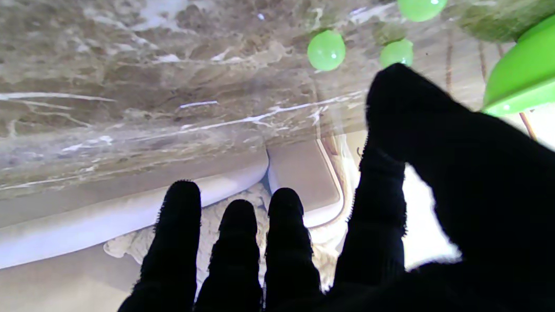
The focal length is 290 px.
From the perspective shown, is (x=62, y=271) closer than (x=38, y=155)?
No

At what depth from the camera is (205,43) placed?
5.39 inches

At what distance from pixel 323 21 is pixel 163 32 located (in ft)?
0.248

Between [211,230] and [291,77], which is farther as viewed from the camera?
[211,230]

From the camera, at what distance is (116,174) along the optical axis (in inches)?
14.24

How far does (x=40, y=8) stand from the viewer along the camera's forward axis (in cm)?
9.5

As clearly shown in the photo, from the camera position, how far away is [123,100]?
6.93 inches

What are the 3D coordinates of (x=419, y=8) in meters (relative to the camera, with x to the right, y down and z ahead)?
(0.061, -0.064, 0.121)

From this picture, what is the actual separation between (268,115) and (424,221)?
1.179 ft

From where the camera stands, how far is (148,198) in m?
0.371

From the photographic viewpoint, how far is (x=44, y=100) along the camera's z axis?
156mm

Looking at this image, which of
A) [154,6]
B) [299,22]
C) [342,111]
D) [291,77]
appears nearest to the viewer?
[154,6]

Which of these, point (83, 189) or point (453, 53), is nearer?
point (453, 53)

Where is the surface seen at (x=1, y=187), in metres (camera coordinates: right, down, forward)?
(-0.296, 0.033, 0.306)

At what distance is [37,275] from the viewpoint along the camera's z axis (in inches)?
13.12

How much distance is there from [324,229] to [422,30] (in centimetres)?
31.1

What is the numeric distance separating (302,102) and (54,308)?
35.7 centimetres

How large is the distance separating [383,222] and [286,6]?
0.097 metres

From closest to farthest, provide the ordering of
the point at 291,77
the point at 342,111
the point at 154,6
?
the point at 154,6, the point at 291,77, the point at 342,111

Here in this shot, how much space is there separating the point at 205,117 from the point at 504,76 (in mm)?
226

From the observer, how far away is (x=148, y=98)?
179mm

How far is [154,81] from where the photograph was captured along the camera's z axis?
163 millimetres

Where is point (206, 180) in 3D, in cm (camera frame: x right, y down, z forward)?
(-9.7, 3.3, 39.2)
